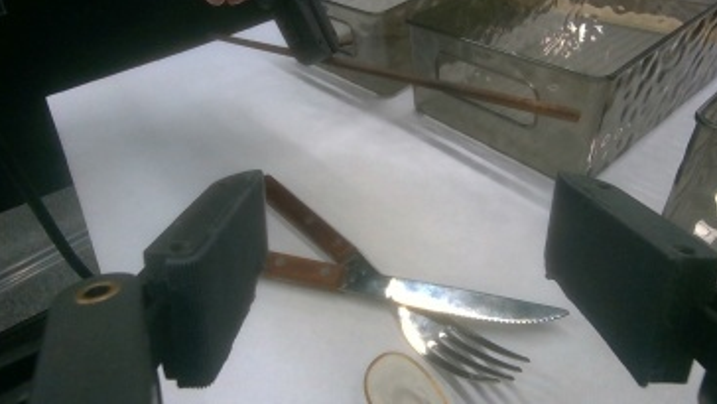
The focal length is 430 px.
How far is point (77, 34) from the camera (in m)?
1.062
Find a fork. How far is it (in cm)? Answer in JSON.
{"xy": [448, 343], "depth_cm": 19.6}
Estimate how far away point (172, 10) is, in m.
1.102
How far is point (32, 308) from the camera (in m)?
1.104
